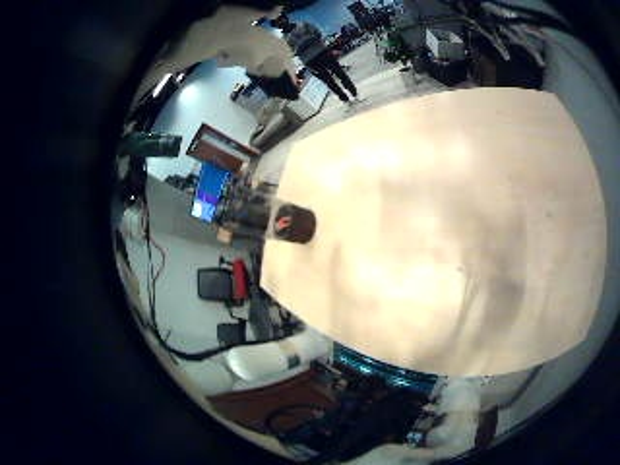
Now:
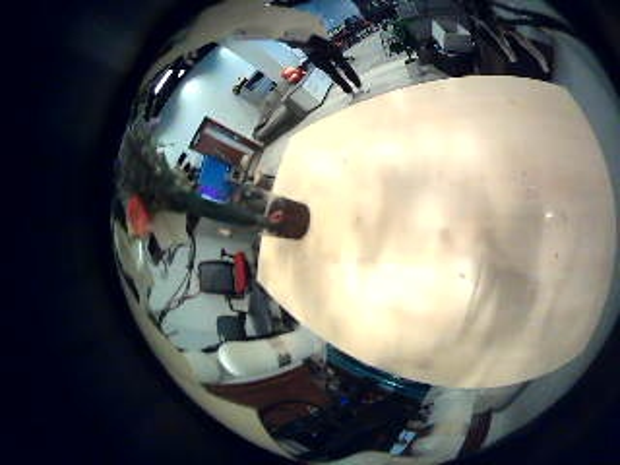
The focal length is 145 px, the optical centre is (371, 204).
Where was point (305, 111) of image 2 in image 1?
[302, 119]
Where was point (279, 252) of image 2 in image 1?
[285, 256]
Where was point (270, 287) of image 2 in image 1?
[274, 291]
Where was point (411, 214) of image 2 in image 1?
[411, 218]
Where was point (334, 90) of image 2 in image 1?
[330, 98]
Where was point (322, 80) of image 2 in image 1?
[318, 88]
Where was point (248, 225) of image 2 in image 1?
[256, 231]
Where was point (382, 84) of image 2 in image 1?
[378, 92]
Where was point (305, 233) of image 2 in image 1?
[311, 237]
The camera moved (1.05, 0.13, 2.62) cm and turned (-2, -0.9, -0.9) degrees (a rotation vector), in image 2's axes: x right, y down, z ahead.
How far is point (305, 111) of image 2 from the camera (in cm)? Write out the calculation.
Same point in image 1: (302, 119)
Lens distortion: too large to triangulate
Depth ~ 235.6 cm
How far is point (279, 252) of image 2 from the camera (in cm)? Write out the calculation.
Same point in image 1: (285, 256)
Lens distortion: too large to triangulate
Depth ~ 46.3 cm
